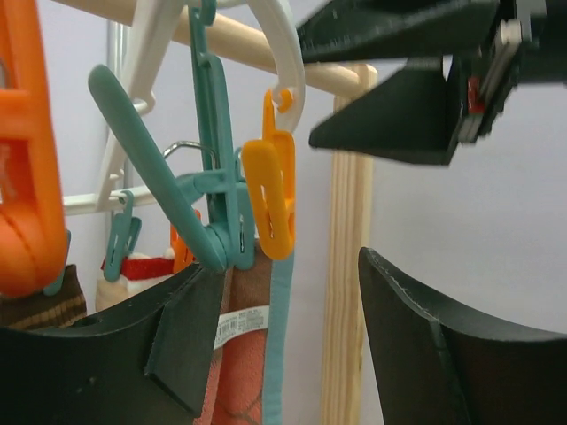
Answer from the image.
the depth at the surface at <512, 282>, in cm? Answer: Close to 37.2 centimetres.
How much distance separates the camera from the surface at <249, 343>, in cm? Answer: 22.2 centimetres or so.
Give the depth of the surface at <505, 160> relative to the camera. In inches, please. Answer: It's roughly 14.7 inches from the lens.
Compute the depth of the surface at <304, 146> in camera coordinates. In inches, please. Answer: Somewhere near 18.6 inches.
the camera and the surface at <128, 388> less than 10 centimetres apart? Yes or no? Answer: yes
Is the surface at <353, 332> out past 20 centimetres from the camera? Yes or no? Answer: yes
